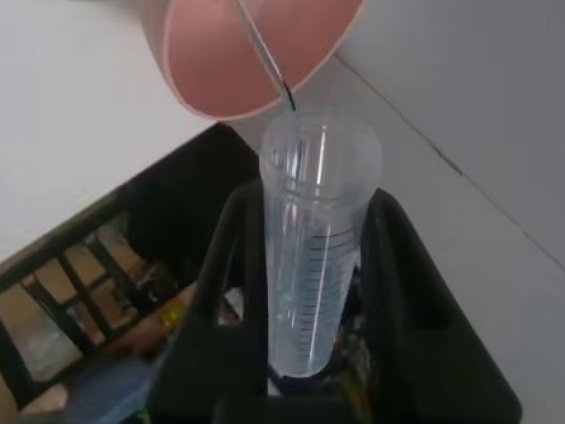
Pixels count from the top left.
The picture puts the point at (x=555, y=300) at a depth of 39.9 centimeters.
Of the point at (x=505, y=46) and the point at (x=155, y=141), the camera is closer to the point at (x=505, y=46).
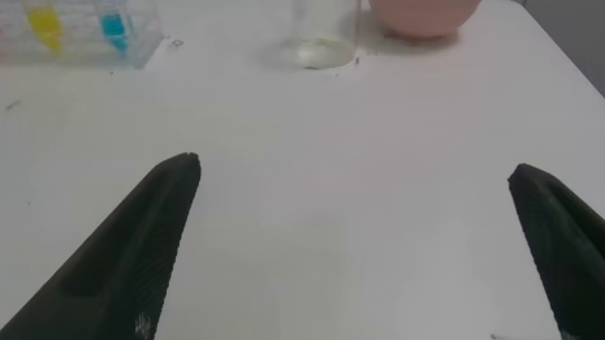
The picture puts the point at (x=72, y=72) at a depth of 46.9 centimeters.
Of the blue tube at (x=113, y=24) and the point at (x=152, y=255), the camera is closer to the point at (x=152, y=255).
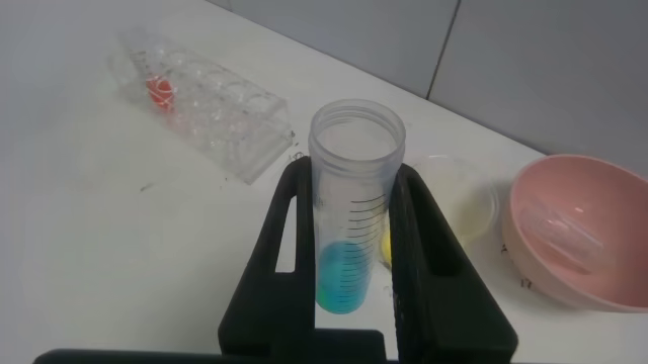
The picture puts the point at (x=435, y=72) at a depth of 43.5 centimeters.
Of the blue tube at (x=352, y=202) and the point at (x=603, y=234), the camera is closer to the blue tube at (x=352, y=202).
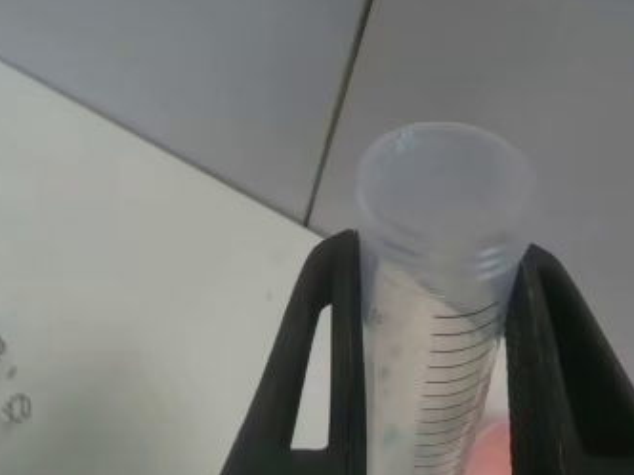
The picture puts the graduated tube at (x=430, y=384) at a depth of 12.3 centimeters.
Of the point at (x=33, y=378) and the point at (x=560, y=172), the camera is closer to the point at (x=560, y=172).
